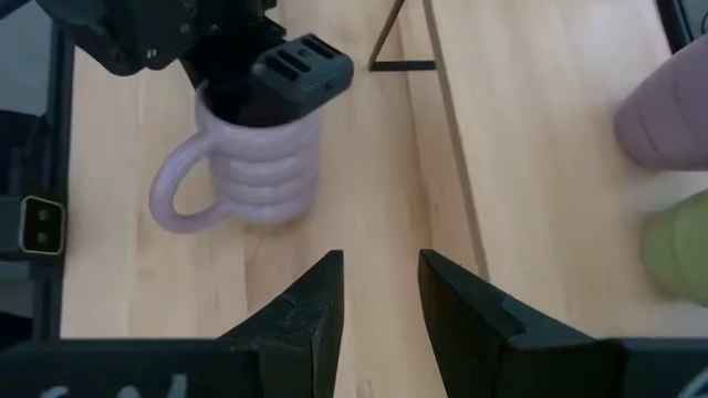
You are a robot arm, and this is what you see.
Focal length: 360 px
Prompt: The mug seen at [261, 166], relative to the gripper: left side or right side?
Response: Left.

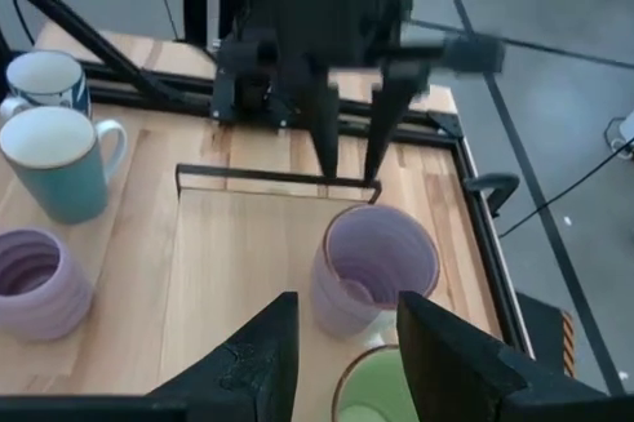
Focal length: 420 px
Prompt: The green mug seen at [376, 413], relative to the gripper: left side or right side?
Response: Right.

